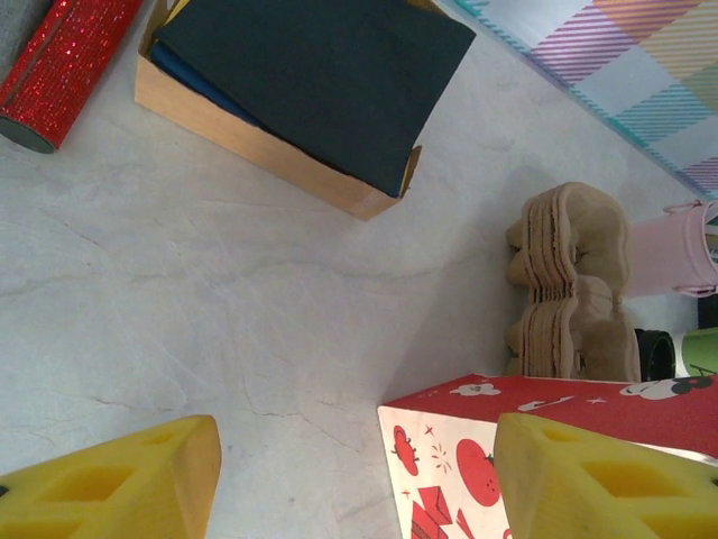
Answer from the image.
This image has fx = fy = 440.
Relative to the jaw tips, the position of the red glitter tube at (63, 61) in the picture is higher.
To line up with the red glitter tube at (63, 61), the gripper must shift left.
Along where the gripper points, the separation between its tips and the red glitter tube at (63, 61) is 0.231 metres.
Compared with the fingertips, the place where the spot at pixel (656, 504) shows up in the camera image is lower.
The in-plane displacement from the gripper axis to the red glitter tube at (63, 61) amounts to 0.179 metres to the left and 0.071 metres up.
